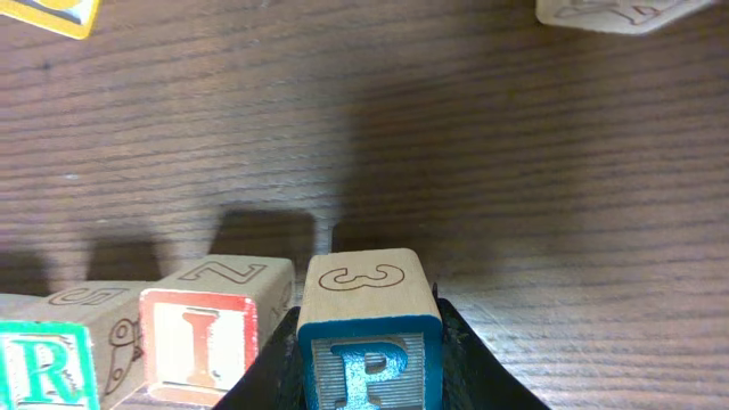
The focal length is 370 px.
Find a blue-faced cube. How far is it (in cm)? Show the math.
Pixel: (370, 326)
Edge pixels: (297, 329), (441, 329)
Apparent size = 441 − 297 = 144 px
Actual size ≈ 2.9 cm
Depth = focal length × actual size / apparent size = 370 × 2.9 / 144 = 7.5 cm
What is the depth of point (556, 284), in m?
0.106
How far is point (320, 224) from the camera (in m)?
0.113
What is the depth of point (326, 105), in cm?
10.8
